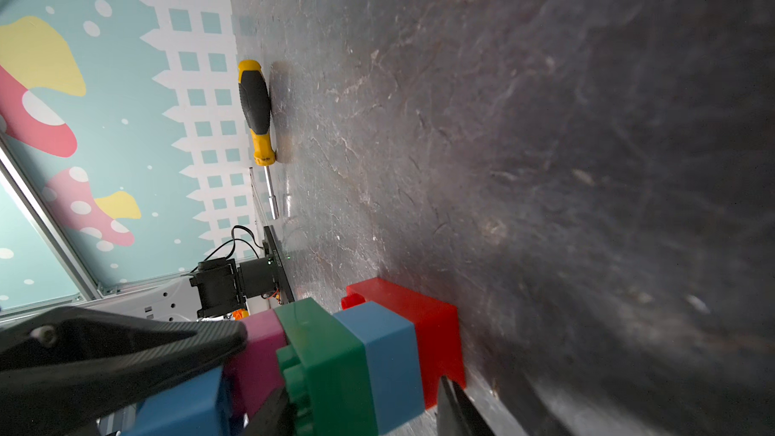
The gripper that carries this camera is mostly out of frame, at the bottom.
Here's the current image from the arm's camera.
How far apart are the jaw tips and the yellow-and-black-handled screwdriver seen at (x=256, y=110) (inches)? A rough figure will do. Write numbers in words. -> Thirteen inches.
